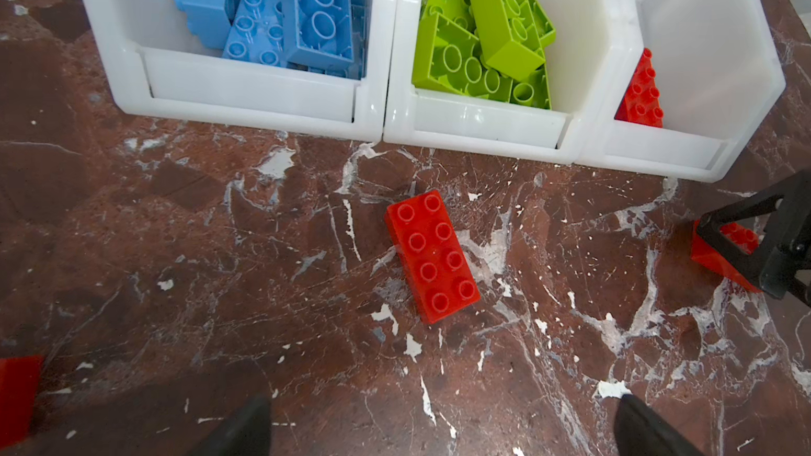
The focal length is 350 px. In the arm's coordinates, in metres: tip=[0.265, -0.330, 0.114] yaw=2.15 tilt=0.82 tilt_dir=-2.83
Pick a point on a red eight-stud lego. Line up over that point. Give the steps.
Red eight-stud lego: at (434, 256)
Going straight down, the gripper lands at: (385, 380)
Error right in the picture ≈ 0.022 m
Error up in the picture ≈ 0.060 m
Picture right, in the arm's axes = (cos(yaw), sin(yaw)) = (cos(2.15), sin(2.15)) = (-0.547, 0.837)
Picture up, in the arm's axes = (-sin(yaw), cos(yaw)) = (-0.837, -0.547)
Move = error right × picture right + error up × picture up = 0.022 × (-0.547, 0.837) + 0.060 × (-0.837, -0.547) = (-0.062, -0.014) m
Goal = tip + move = (0.265, -0.330) + (-0.062, -0.014) = (0.203, -0.344) m
Distance to move = √((-0.062)² + (-0.014)²) = 0.064 m
Lined up before moving (within 0.02 m)? 0.064 ≥ 0.02, so no
